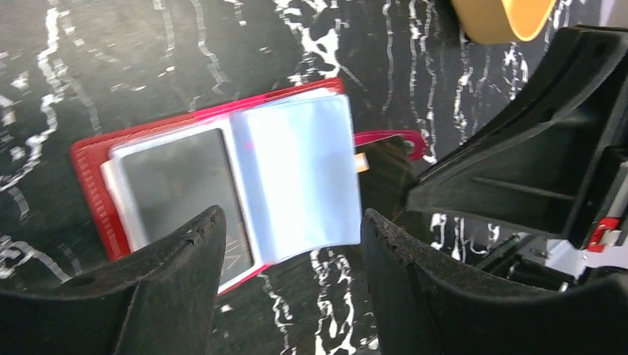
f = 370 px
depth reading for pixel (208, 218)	4.9 in.
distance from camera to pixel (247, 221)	8.1 in.
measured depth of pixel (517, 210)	8.0 in.
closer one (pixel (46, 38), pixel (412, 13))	Pixel (46, 38).
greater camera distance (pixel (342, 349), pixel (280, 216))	Pixel (342, 349).
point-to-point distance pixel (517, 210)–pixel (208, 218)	6.5 in.
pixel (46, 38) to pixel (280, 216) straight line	5.5 in.
